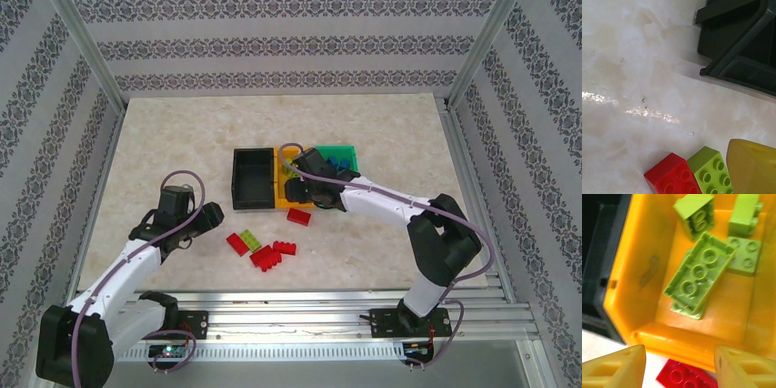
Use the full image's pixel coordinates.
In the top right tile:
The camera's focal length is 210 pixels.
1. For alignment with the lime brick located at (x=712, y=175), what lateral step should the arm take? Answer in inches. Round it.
Estimate: 2 in to the right.
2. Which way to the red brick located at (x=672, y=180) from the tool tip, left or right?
Right, as far as I can tell.
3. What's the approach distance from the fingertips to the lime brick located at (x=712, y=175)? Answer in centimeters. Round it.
Around 5 cm forward.
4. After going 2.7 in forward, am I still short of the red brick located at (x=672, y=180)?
no
